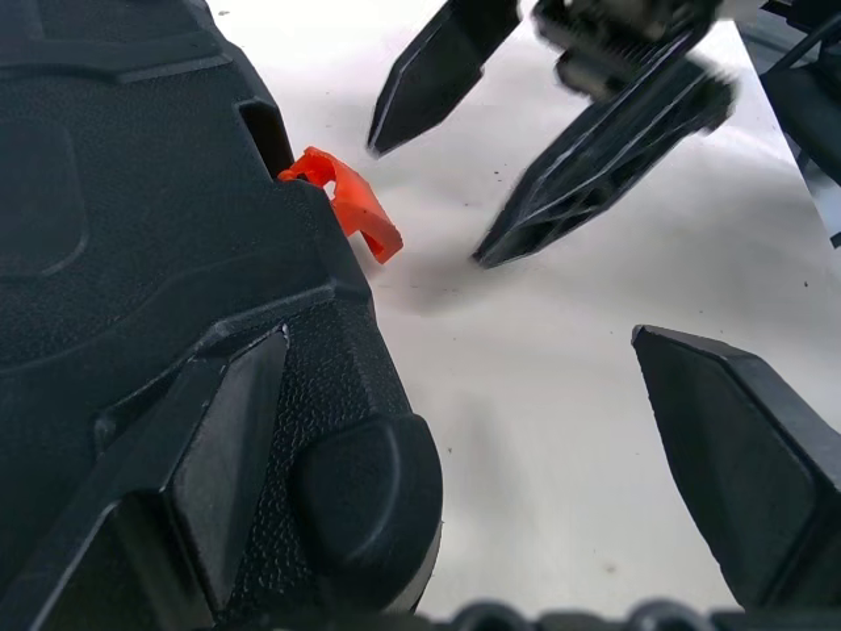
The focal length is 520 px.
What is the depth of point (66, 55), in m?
0.15
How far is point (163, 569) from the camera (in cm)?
6.2
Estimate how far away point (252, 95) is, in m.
0.15
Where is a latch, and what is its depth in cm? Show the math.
Position in the image: (347, 205)
Opposite edges: (298, 159), (401, 246)
Size in pixels = sqrt((401 - 298)^2 + (246 - 159)^2) = 135 px
True size ≈ 4.4 cm
Depth = focal length * true size / size in pixels = 520 * 4.4 / 135 = 16.9 cm
